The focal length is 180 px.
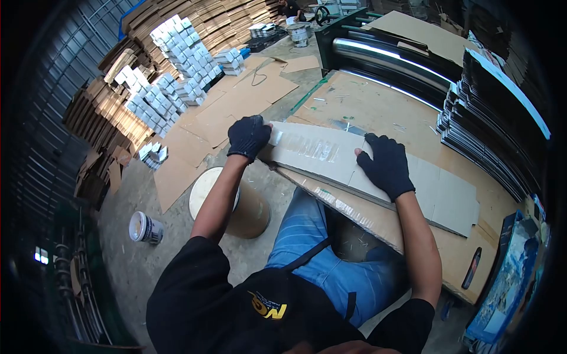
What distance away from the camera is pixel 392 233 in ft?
1.128

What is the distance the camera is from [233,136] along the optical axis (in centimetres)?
41.5

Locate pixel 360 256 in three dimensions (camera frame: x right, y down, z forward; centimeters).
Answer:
(51.3, 48.8, 100.6)

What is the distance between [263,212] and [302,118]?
2.590 feet

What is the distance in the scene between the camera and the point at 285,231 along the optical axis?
623 millimetres

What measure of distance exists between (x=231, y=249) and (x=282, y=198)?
559mm

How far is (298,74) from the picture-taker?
6.324 ft

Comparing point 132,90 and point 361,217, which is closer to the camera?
point 361,217

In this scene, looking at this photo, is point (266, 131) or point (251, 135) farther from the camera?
point (266, 131)

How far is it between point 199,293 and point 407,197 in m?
0.383

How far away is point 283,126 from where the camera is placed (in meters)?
0.530

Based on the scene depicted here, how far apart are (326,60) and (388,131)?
1.287 ft

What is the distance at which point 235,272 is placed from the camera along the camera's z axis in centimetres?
121.2

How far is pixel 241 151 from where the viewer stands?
15.20 inches

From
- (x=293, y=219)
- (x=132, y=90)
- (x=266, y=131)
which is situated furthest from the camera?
(x=132, y=90)

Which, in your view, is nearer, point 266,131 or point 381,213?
point 381,213

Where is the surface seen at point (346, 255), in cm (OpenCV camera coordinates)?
(43.4, 48.8, 105.9)

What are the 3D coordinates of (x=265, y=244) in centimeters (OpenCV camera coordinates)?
(-10.4, 45.7, 124.7)

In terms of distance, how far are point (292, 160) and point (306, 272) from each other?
1.082ft

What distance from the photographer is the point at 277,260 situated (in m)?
0.558

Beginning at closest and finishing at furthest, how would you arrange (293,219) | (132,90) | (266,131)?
(266,131), (293,219), (132,90)

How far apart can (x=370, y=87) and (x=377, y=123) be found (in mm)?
179

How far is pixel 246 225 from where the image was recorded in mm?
1200
